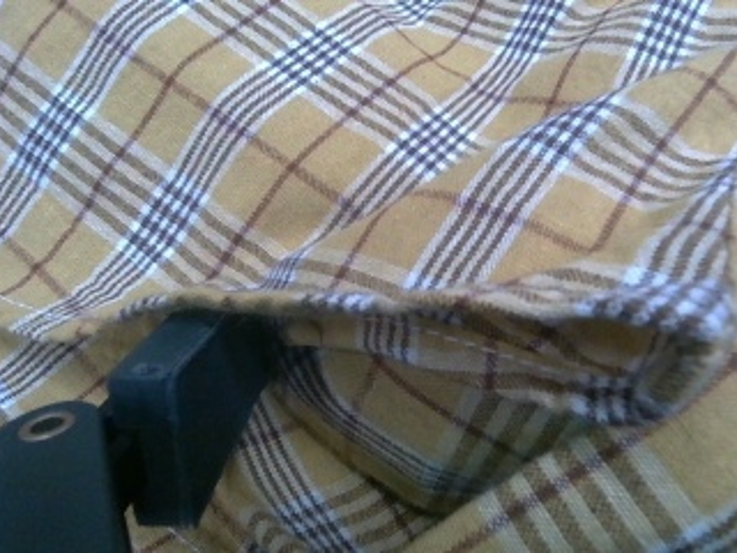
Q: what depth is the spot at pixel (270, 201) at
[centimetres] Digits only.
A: 11.6
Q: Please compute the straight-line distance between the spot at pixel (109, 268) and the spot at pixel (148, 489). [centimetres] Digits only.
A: 7.5
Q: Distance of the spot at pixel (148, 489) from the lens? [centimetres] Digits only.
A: 7.0
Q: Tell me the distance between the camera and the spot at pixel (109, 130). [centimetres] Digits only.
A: 14.0
